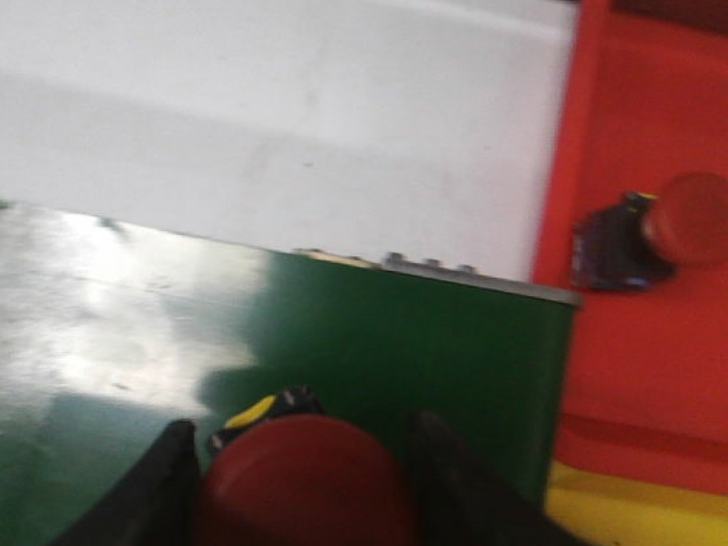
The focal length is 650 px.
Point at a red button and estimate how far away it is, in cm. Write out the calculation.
Position in the image: (307, 520)
Endpoints: (198, 505), (415, 505)
Size in the image = 415 - 198 = 217 px
Physical size ≈ 3.4 cm
Depth = focal length * physical size / size in the image = 650 * 3.4 / 217 = 10.2 cm
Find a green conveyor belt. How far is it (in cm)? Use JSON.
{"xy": [49, 385], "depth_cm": 22.6}
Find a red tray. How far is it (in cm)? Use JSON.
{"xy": [648, 346], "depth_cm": 31.4}
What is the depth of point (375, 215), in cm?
31.7
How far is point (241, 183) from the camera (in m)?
0.315
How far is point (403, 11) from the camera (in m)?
0.336
